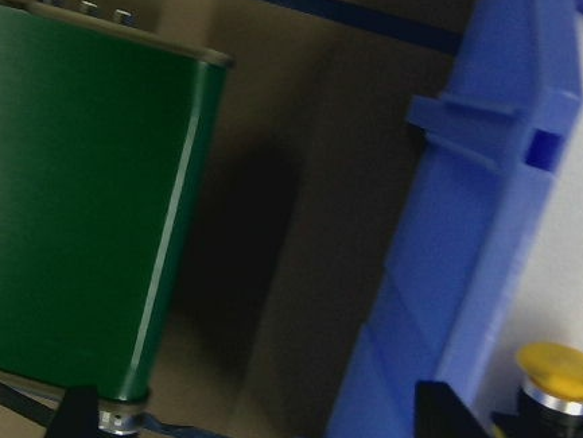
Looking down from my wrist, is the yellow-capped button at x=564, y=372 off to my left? No.
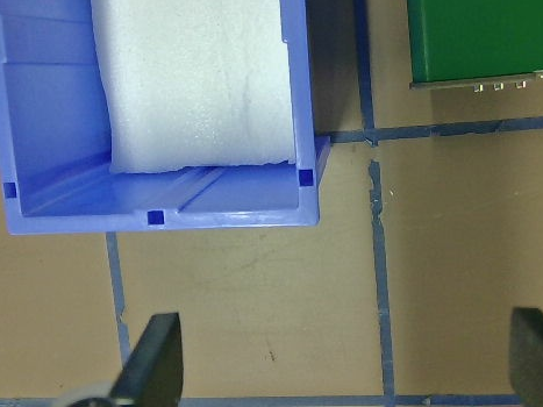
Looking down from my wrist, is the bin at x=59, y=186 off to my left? Yes.
